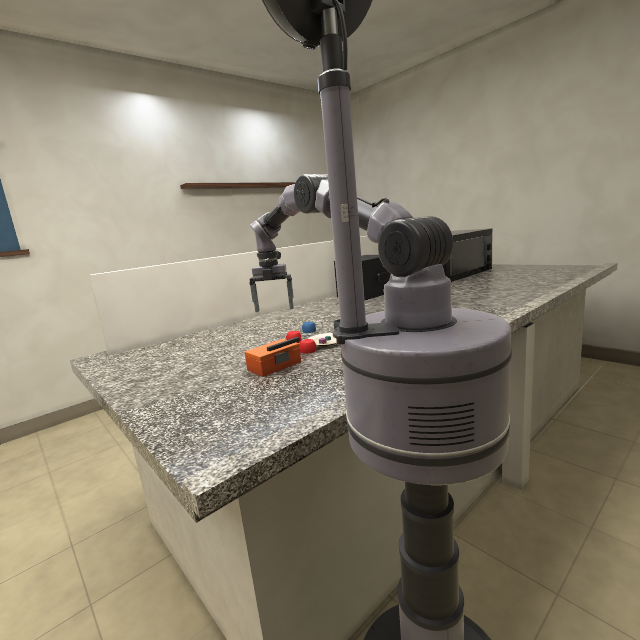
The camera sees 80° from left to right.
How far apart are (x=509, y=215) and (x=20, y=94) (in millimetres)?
4426

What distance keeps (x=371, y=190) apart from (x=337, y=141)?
4.739 meters

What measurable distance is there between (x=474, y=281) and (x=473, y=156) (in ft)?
6.580

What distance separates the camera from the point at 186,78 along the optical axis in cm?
371.4

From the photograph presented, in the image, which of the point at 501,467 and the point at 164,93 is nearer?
the point at 501,467

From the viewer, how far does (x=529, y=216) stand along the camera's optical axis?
3768 mm

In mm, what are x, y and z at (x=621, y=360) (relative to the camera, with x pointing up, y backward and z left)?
(-364, -3402, -2709)

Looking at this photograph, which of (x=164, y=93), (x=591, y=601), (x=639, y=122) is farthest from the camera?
(x=164, y=93)

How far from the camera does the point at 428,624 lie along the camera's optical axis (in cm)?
89.2

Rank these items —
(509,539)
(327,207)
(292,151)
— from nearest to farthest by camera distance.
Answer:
(327,207), (509,539), (292,151)

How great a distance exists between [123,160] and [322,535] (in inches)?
140.38

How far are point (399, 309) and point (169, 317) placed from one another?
61.00 inches

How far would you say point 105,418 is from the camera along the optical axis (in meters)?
3.353

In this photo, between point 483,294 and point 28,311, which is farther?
point 28,311

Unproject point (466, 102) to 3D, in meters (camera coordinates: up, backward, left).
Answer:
(2.274, -3.960, -1.532)

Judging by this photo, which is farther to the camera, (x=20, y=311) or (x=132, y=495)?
(x=20, y=311)

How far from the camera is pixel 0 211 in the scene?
9.569 ft

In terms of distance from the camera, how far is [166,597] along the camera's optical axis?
5.294 feet

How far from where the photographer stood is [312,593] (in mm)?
1224

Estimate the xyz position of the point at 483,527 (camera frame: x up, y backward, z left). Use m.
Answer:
(-0.989, -1.805, -0.779)

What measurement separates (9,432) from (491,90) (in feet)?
17.585

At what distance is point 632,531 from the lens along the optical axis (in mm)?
1703

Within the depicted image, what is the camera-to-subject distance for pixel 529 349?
185.7 cm
